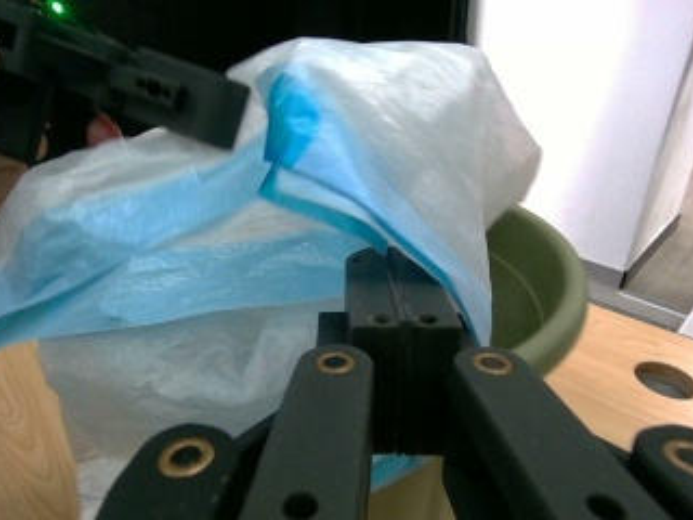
Question: Where along the depth axis is the spot at pixel [605, 133], counting from the camera? A rough figure will do. Say it as you would aloud.
Answer: sixty-three inches

Question: Say whether the spot at pixel [603, 384] sits closer to the lens than the spot at pixel [594, 265] does. (yes/no)
Answer: yes

Question: Work out how far the spot at pixel [631, 198] is from the camera's viewpoint. A rough figure will do. Say it as you would aloud.
Answer: sixty-four inches

Question: Which one's nearer, the spot at pixel [215, 237] or the spot at pixel [31, 352]?
Answer: the spot at pixel [215, 237]

Question: Say the depth of the spot at pixel [245, 126]. A rough figure will do. Say it as you would aloud.
Answer: six inches

Question: The spot at pixel [631, 198] from the spot at pixel [215, 237], distance? A rough figure will do. Say it as you would aloud.
Answer: seventy-one inches

